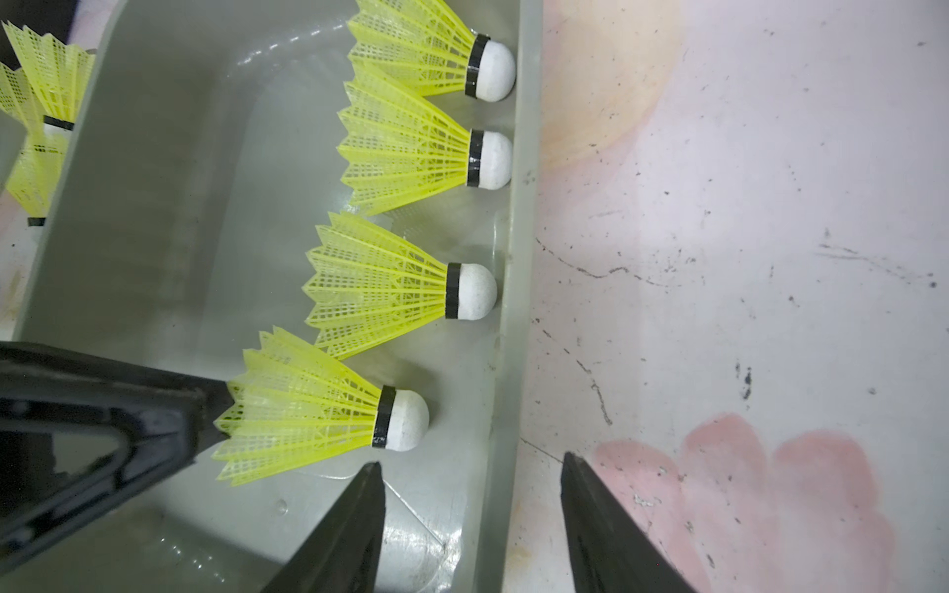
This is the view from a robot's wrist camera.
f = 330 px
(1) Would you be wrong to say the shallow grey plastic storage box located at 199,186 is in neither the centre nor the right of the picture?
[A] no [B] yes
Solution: [A]
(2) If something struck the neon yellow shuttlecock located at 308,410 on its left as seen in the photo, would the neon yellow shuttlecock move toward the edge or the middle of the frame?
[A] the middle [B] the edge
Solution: [A]
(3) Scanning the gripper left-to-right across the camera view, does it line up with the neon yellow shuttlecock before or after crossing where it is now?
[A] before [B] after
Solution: [A]
